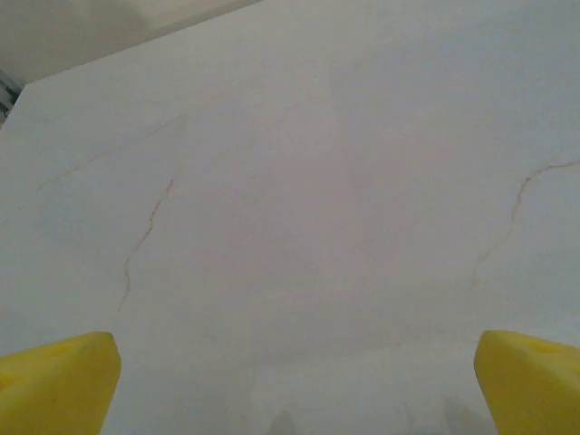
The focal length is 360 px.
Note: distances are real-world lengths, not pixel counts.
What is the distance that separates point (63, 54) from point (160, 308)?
38.2cm

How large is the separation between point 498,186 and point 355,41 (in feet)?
0.551

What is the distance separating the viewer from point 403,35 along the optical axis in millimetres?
265

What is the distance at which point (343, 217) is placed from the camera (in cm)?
18.9

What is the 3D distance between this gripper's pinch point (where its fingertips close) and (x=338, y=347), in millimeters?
66

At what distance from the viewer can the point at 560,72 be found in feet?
0.673

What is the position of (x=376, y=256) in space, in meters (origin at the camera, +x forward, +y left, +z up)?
(0.172, -0.041, -0.019)

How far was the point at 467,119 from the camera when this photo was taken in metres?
0.204

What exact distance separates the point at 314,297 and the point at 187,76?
0.798 ft

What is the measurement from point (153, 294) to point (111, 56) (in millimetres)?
314

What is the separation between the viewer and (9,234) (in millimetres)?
257

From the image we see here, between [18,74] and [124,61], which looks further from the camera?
[18,74]

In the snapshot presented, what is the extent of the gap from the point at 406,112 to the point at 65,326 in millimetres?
235

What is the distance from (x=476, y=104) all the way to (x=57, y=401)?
0.764ft

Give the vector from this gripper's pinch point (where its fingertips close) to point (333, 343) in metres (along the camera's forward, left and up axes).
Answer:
(0.061, -0.017, -0.020)

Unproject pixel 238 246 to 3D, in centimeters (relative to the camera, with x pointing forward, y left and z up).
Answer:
(19.6, 2.8, -1.6)

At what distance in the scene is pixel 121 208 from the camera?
0.239 metres

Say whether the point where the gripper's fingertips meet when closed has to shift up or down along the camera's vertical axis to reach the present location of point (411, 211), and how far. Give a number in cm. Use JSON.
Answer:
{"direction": "up", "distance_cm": 3.8}

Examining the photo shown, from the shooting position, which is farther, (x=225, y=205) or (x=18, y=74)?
(x=18, y=74)

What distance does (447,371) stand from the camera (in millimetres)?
137

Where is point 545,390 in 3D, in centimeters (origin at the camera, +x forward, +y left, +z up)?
(7.0, -5.0, -3.4)

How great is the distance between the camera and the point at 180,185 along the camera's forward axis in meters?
0.237

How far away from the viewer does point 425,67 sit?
23.9 cm

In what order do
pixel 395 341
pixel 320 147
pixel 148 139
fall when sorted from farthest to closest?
pixel 148 139, pixel 320 147, pixel 395 341

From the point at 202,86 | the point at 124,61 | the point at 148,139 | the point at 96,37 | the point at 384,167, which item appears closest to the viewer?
the point at 384,167

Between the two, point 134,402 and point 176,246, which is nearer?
point 134,402

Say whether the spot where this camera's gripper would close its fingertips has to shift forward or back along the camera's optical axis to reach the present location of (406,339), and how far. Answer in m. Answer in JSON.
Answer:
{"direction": "forward", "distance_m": 0.054}
